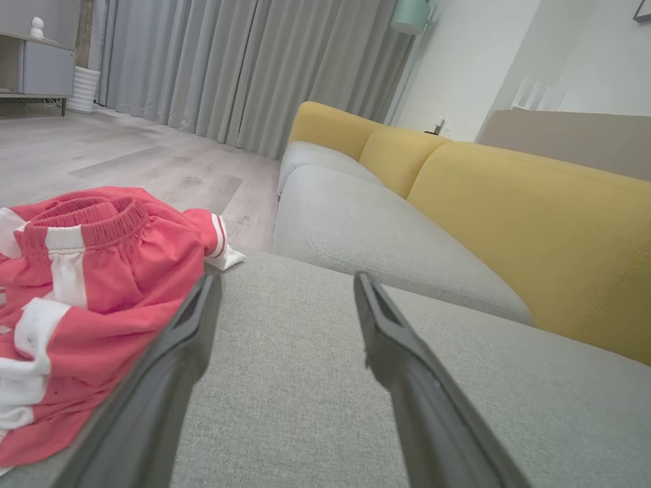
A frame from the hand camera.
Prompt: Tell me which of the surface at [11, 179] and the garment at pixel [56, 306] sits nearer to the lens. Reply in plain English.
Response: When the surface at [11, 179] and the garment at pixel [56, 306] are compared by distance to the camera, the closer is the garment at pixel [56, 306].

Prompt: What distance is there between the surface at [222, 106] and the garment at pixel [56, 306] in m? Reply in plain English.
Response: Between the surface at [222, 106] and the garment at pixel [56, 306], the distance is 3.73 m.

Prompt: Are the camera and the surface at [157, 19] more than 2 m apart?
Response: yes

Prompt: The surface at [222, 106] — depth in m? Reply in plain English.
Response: The depth at the surface at [222, 106] is 3.45 m.

